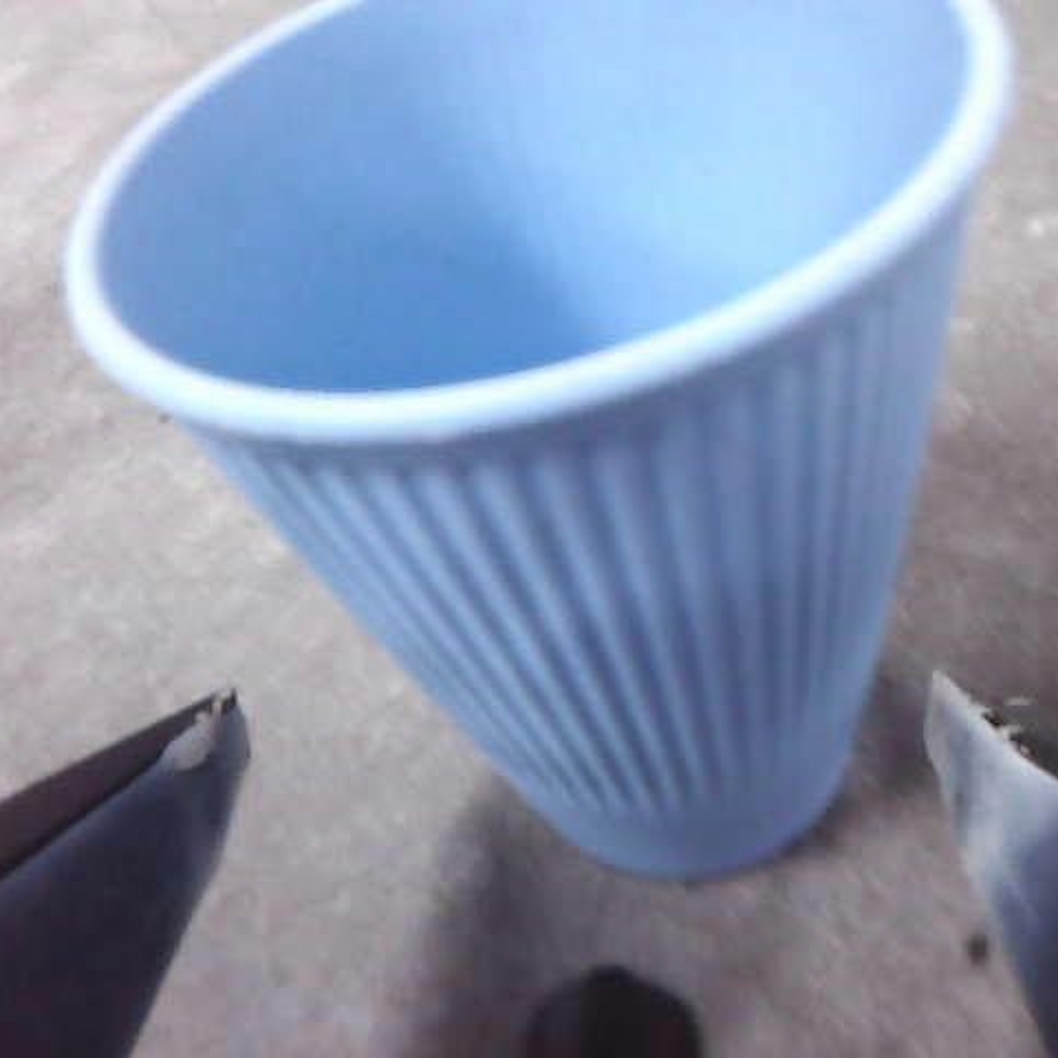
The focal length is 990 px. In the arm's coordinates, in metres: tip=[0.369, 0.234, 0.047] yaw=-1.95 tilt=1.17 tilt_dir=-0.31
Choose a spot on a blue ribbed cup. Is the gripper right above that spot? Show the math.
Blue ribbed cup: pixel (547, 309)
Spot straight below the gripper: (624, 834)
Gap right in the picture ≈ -0.003 m
Gap up in the picture ≈ 0.047 m
Picture right, in the arm's axes = (cos(yaw), sin(yaw)) = (cos(-1.95), sin(-1.95)) = (-0.370, -0.929)
Picture up, in the arm's axes = (-sin(yaw), cos(yaw)) = (0.929, -0.370)
Move = gap right × picture right + gap up × picture up = -0.003 × (-0.370, -0.929) + 0.047 × (0.929, -0.370) = (0.045, -0.015) m
Target = tip + move = (0.369, 0.234) + (0.045, -0.015) = (0.414, 0.219) m
Distance to move = √(0.045² + (-0.015)²) = 0.047 m
Lined up (within 0.02 m)? 0.047 ≥ 0.02, so no
